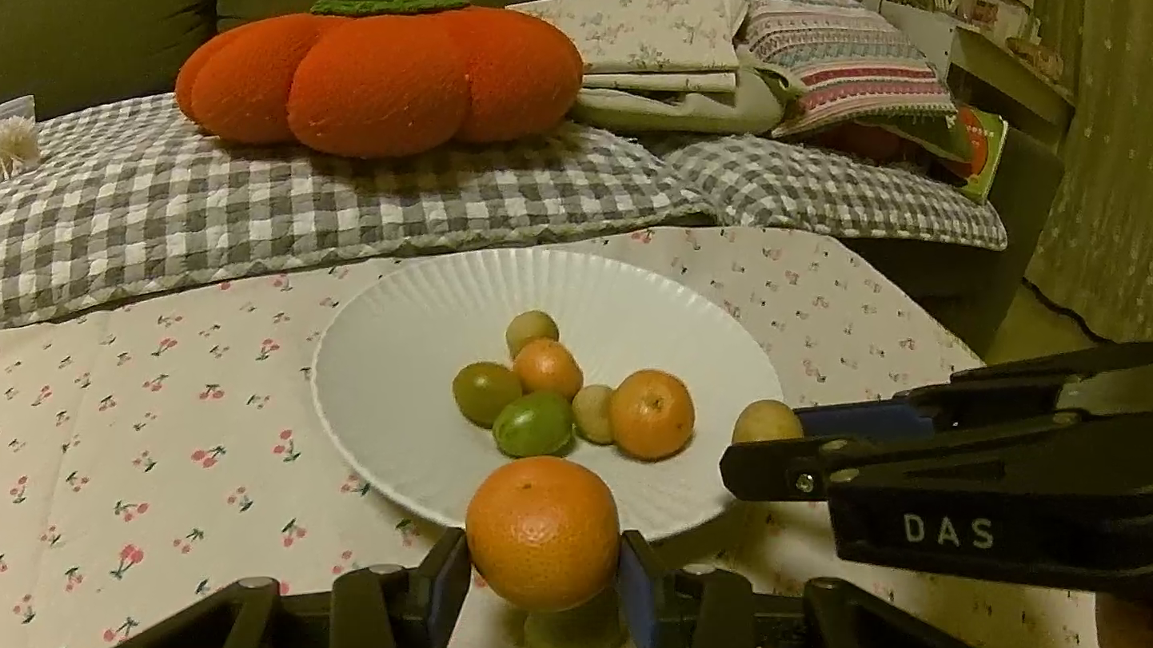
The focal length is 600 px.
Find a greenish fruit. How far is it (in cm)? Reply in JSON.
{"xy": [536, 426], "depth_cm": 25.2}
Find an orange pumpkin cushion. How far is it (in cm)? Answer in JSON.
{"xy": [402, 77], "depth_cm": 35.4}
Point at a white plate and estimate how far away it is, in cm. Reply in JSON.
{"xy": [389, 358], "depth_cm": 27.5}
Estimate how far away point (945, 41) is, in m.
1.014
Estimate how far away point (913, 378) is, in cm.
35.7
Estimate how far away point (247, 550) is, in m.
0.213
